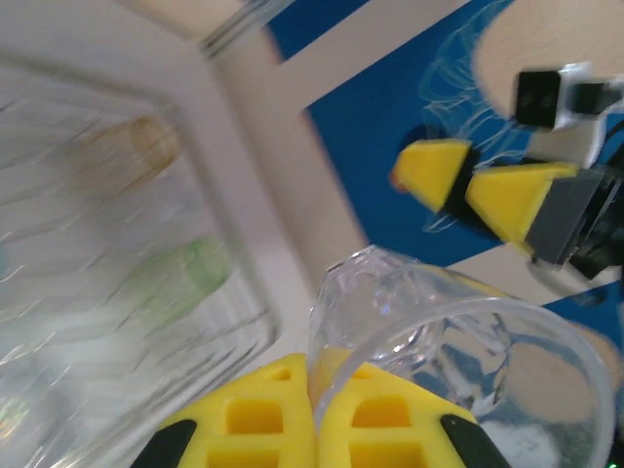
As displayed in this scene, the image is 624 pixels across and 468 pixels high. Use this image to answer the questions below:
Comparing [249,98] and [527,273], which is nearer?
[527,273]

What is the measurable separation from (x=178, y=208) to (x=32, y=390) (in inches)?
11.56

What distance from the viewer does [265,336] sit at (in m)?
0.592

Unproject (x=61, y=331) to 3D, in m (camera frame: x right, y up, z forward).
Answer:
(-0.225, -0.088, 0.340)

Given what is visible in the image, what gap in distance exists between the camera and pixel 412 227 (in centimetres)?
74.1

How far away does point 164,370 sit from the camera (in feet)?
1.361

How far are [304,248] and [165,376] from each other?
0.456 m

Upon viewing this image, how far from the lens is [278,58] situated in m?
0.813

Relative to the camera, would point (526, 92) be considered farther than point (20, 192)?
No

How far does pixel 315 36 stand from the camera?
781mm

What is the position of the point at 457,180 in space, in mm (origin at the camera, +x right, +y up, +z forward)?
(116, 42, 306)

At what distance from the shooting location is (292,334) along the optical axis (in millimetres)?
658

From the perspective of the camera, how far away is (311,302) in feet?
2.510

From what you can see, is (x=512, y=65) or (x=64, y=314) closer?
(x=64, y=314)

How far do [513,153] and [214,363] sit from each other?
58.8cm

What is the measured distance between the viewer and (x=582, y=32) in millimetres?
605

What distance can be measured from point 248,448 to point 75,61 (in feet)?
1.916
